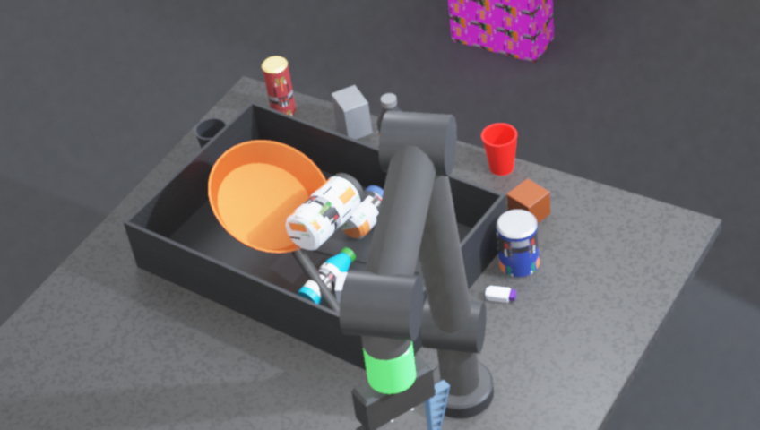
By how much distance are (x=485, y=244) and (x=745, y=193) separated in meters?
1.211

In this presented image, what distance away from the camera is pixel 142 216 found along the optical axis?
2.897 metres

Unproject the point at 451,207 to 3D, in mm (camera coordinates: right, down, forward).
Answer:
(105, -11, 2232)

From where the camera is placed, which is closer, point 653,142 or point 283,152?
point 283,152

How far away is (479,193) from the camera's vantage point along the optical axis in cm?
284.1

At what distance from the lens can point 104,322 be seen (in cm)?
284.8

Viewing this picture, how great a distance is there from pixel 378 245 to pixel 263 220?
89.5 centimetres

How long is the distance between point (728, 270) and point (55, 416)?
1678 mm

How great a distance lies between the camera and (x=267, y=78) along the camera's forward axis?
10.337ft

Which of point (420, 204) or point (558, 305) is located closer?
point (420, 204)

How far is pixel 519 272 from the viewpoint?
9.198 ft

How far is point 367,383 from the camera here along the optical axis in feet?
6.829

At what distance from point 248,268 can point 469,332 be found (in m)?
0.605

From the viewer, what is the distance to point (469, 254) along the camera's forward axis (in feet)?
9.054

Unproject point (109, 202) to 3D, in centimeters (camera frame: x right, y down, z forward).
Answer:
(-71.3, -3.2, 400.7)

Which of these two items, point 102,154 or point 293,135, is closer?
point 293,135

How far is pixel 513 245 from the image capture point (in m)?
2.755

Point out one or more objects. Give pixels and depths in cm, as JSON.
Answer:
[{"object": "can", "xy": [517, 243], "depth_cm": 275.1}, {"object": "jar", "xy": [324, 211], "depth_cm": 279.0}]
